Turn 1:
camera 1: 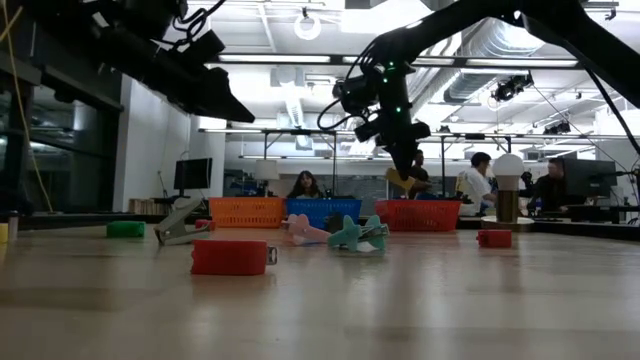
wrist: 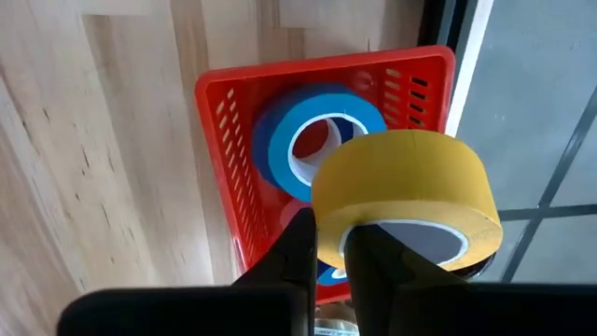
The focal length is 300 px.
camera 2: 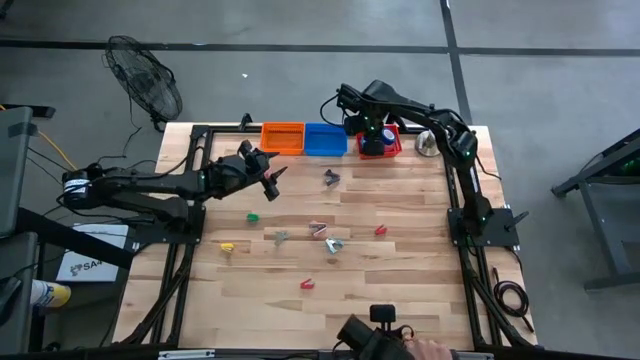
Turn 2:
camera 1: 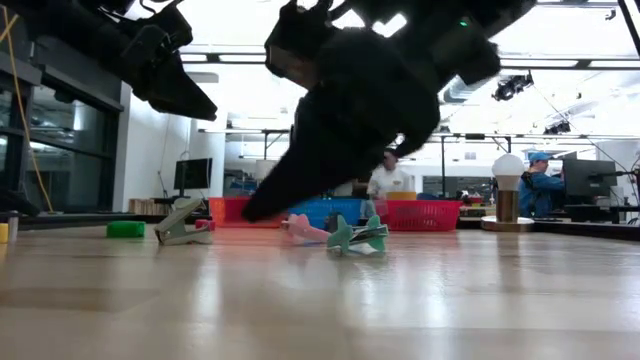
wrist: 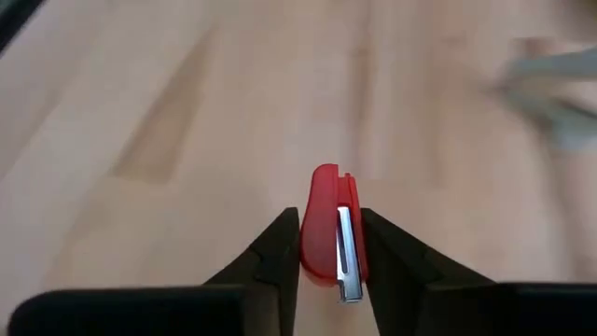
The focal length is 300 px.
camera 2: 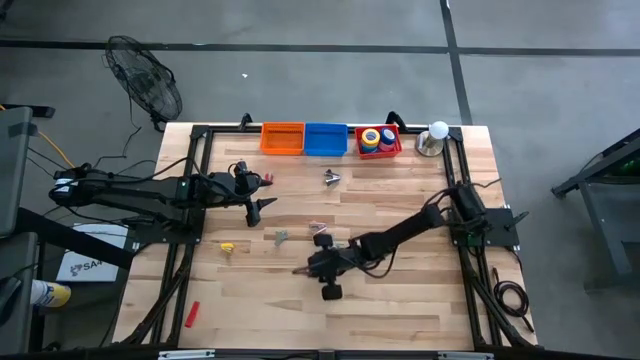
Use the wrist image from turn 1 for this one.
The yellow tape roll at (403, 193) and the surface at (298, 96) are 7.6 centimeters apart.
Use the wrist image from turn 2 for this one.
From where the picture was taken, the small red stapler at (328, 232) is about 9.5 centimeters away.
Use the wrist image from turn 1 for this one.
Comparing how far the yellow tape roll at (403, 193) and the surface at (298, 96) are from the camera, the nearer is the yellow tape roll at (403, 193).
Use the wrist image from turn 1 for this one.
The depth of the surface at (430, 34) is 17.1 centimeters.
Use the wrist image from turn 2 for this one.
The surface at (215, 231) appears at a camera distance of 13.7 centimeters.
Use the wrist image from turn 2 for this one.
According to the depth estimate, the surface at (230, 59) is 18.4 centimeters from the camera.
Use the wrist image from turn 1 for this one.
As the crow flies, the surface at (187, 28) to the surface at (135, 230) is 14.4 centimeters.
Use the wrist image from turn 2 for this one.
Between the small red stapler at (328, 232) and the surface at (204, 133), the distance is 9.8 centimeters.
